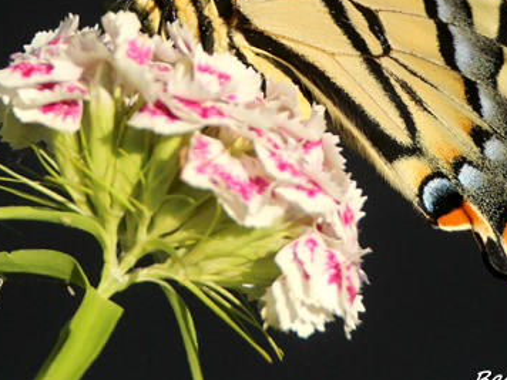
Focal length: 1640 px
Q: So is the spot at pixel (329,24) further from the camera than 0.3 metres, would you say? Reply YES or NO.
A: NO
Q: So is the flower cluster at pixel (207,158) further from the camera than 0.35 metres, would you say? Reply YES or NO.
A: NO
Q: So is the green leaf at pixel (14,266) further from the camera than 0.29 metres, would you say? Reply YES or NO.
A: NO
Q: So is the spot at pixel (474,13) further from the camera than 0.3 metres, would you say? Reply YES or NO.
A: NO
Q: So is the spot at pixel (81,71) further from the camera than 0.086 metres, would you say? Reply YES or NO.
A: YES
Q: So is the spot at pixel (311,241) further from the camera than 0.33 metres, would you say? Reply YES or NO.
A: NO
